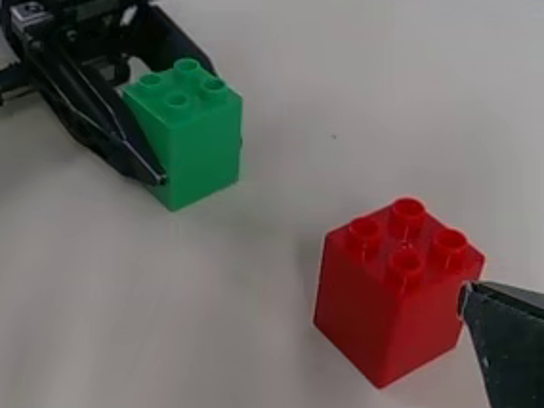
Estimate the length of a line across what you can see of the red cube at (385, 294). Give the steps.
Physical span: about 4.9 cm
Edge pixels: (334, 346), (451, 230)
Apparent span = sqrt((451 - 334)^2 + (346 - 230)^2) = 165 px
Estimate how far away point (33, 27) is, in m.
0.28
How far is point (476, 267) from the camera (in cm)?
19.9
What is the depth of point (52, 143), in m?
0.30
